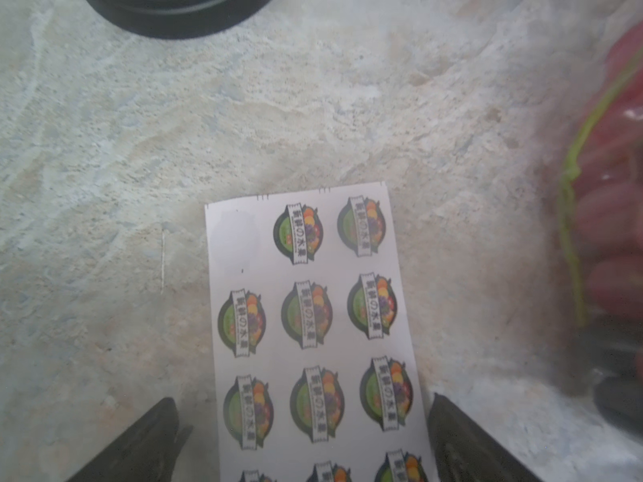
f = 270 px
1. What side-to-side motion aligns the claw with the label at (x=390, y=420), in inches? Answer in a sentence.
The lateral move that lines the hand up with the label at (x=390, y=420) is 1.1 in to the right.
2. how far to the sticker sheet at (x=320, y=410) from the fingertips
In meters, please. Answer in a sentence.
Distance from the claw tips to the sticker sheet at (x=320, y=410) is estimated at 0.007 m.
